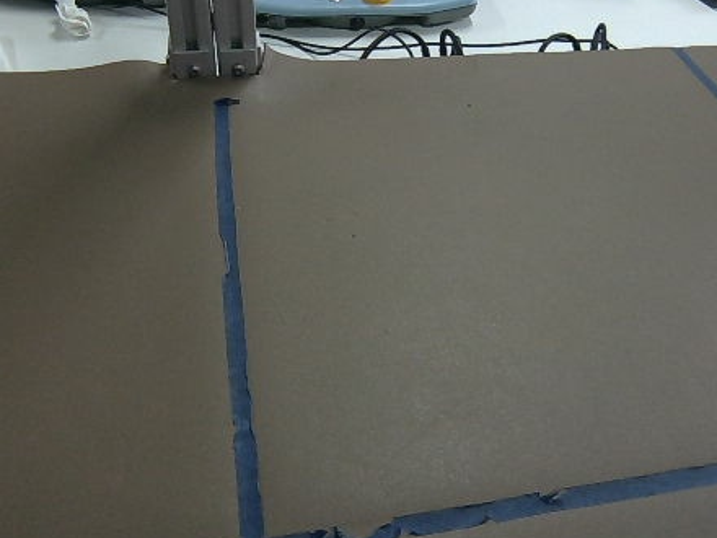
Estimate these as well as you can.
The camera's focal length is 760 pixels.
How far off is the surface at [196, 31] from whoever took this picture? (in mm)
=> 547mm
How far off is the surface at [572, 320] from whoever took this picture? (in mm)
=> 416mm
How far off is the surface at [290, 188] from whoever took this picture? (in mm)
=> 491mm
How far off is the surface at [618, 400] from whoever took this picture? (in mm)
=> 377mm
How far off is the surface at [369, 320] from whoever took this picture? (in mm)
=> 411mm
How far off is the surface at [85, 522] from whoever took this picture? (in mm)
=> 325mm
